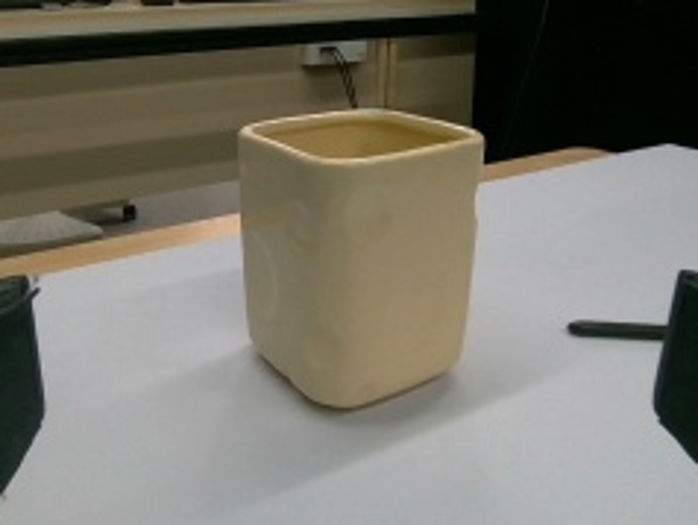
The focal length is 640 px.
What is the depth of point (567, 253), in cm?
41.8
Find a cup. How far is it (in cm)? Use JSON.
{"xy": [359, 177], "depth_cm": 22.3}
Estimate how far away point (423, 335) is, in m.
0.269
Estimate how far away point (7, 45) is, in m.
1.005
